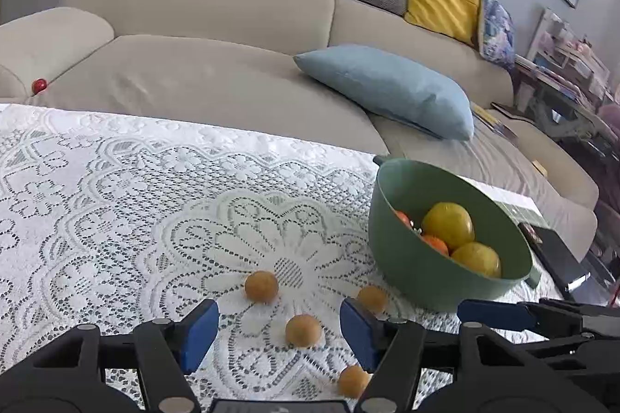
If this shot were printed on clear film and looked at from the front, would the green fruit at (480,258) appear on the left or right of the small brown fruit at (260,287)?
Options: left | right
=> right
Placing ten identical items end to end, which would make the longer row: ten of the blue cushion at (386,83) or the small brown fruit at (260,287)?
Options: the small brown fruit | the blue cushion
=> the blue cushion
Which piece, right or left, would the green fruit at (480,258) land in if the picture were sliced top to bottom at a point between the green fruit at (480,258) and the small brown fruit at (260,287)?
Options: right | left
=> right
